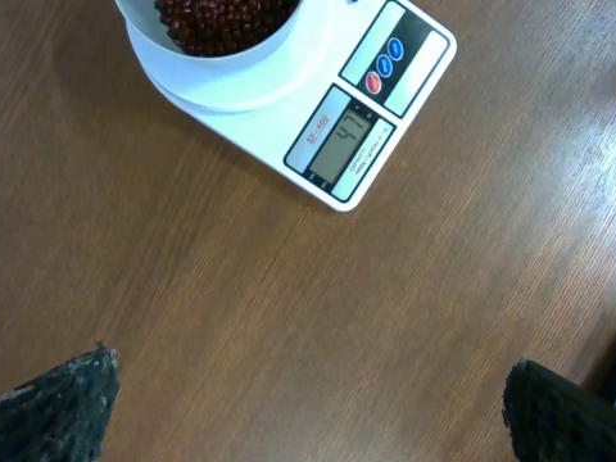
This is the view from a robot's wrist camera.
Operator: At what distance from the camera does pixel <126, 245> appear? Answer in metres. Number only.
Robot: 0.325
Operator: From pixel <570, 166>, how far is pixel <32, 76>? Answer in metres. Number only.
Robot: 0.422
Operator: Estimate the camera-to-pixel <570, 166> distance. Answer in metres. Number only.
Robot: 0.307
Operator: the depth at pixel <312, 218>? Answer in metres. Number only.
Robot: 0.317
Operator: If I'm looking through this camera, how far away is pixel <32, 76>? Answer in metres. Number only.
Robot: 0.331
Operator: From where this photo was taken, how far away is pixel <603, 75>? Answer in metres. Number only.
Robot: 0.306
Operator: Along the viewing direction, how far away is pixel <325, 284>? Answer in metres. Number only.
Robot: 0.316
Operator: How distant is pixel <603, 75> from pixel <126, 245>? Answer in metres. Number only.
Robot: 0.386
